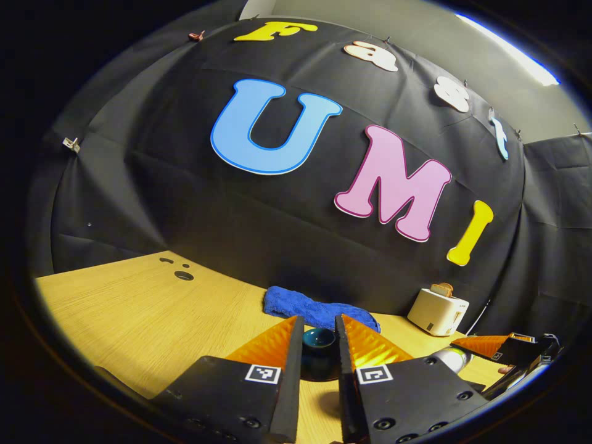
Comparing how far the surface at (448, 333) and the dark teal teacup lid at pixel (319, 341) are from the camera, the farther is the surface at (448, 333).
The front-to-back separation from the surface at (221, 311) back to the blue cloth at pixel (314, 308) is 138 mm.
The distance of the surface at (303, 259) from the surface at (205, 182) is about 385 mm.
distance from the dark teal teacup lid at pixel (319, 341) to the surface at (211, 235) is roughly 525 mm
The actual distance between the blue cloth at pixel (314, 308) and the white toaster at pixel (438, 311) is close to 433 mm.
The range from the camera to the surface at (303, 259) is 563 mm.
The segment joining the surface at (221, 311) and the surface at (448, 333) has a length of 732 mm.
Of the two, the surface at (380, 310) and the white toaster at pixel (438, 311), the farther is the surface at (380, 310).
